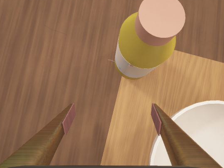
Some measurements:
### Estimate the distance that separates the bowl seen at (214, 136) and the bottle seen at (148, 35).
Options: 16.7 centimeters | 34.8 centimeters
16.7 centimeters

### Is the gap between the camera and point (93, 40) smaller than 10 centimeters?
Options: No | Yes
No

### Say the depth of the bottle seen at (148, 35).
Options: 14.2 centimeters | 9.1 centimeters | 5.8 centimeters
9.1 centimeters

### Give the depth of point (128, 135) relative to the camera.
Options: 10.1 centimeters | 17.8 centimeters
17.8 centimeters

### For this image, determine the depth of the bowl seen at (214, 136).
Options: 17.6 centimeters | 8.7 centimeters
17.6 centimeters

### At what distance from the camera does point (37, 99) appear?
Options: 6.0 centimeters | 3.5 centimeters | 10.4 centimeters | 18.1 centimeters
18.1 centimeters

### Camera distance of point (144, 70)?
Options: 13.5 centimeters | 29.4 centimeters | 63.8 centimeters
13.5 centimeters

